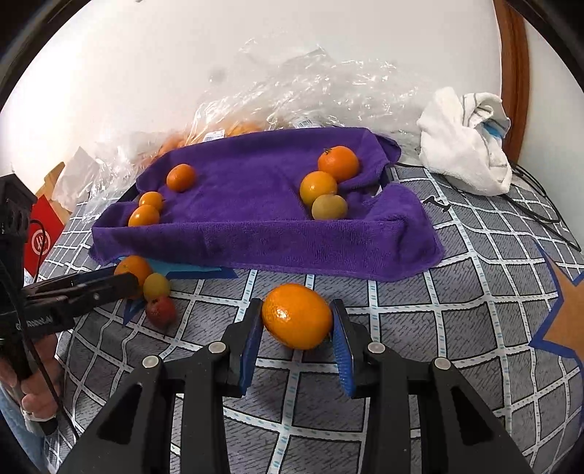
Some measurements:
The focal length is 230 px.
Q: Tell me if the spot at (441, 124) is farther away than the spot at (273, 268). Write 1 for yes and 0 for no.
A: 1
Q: How far off is the spot at (246, 257) from whoever took this picture?
A: 0.162 m
Q: Quick one: the spot at (307, 66) or the spot at (354, 182), which is farther out from the camera?
A: the spot at (307, 66)
Q: Would you say the spot at (269, 372) lies more than 0.3 m from where the camera is? Write 1 for yes and 0 for no.
A: 0
Q: What is the Euclidean distance between the spot at (246, 257) and the spot at (269, 372)?
A: 0.084 m
Q: What's the distance from my viewpoint to the spot at (288, 364)?
A: 0.113 m
